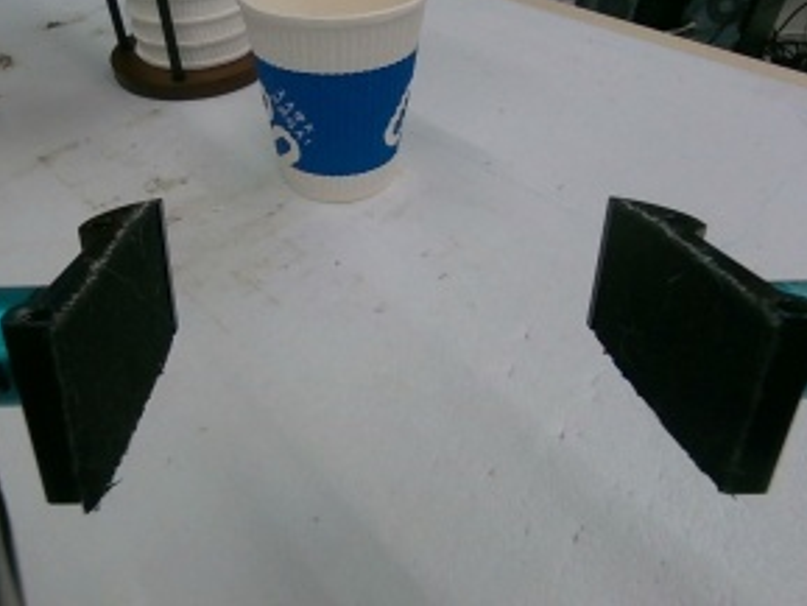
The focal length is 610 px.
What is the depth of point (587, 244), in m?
0.263
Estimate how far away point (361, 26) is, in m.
0.224
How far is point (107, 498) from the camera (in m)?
0.185
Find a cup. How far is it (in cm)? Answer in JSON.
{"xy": [361, 32], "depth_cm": 22.6}
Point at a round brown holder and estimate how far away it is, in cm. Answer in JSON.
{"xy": [149, 82], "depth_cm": 36.7}
